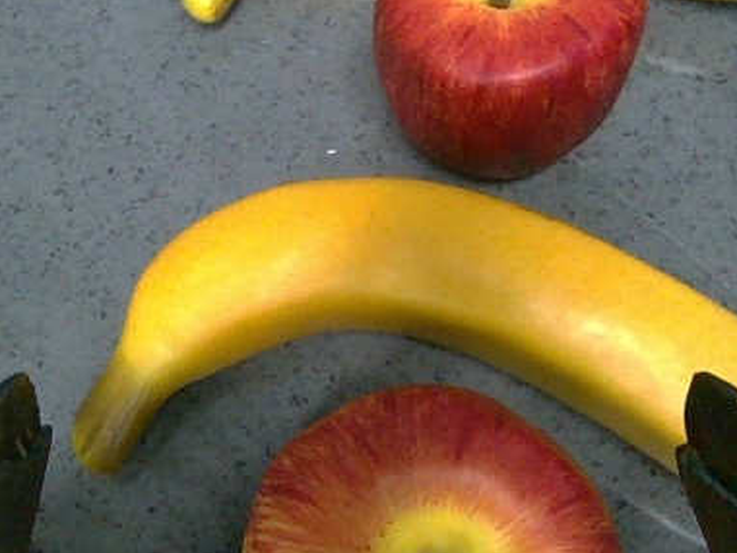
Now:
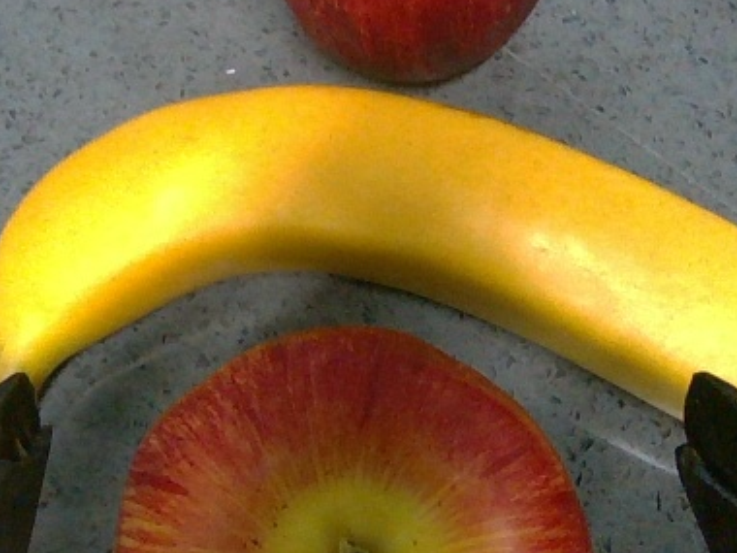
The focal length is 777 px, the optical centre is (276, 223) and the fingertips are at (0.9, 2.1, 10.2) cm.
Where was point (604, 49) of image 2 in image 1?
[657, 163]
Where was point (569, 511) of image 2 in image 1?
[612, 549]
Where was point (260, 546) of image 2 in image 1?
[371, 550]
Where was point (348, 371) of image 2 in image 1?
[445, 420]
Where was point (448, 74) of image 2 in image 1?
[522, 174]
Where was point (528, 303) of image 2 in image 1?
[582, 379]
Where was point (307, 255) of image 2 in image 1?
[394, 320]
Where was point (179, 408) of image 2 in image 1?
[307, 437]
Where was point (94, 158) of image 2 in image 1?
[224, 222]
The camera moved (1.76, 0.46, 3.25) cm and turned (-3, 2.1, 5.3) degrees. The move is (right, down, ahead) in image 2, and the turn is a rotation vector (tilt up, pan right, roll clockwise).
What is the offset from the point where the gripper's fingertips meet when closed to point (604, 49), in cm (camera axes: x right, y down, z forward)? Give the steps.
In image 1: (657, 163)
Lens distortion: small
With the camera's turn undone = (657, 163) rotated by (3, -2.1, -5.3) degrees = (616, 90)
Parallax in y = 90 - 49 = 41 px
Pixels from centre = 90 - 223 = -133 px
Depth = (focal length * move down - pixels from centre * move ahead) / parallax = (777 * 0.46 - (-133) * 3.25) / 41 = (357.42 - (-432.25)) / 41 = 789.67 / 41 = 19.3 cm
Right of the camera = (x - centre x) * depth / focal length = (604 - 276) * 19.3 / 777 = 8.1 cm
Down from the camera = (y - centre y) * depth / focal length = (49 - 223) * 19.3 / 777 = -4.3 cm
Offset = (right, down, depth) - fingertips = (8.1, -4.3, 19.3) - (0.9, 2.1, 10.2) = (7.2, -6.4, 9.1) cm
Between the fingers? no
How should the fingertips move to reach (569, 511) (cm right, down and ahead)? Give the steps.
In image 1: (612, 549)
Lens distortion: small
With the camera's turn undone = (612, 549) rotated by (3, -2.1, -5.3) degrees = (598, 468)
Parallax in y = 468 - 511 = -43 px
Pixels from centre = 468 - 223 = 245 px
Depth = (focal length * move down - pixels from centre * move ahead) / parallax = (777 * 0.46 - 245 * 3.25) / (-43) = (357.42 - 796.25) / (-43) = -438.83 / (-43) = 10.2 cm
Right of the camera = (x - centre x) * depth / focal length = (569 - 276) * 10.2 / 777 = 3.8 cm
Down from the camera = (y - centre y) * depth / focal length = (511 - 223) * 10.2 / 777 = 3.8 cm
Offset = (right, down, depth) - fingertips = (3.8, 3.8, 10.2) - (0.9, 2.1, 10.2) = (2.9, 1.7, 0.0) cm
Between the fingers? maybe
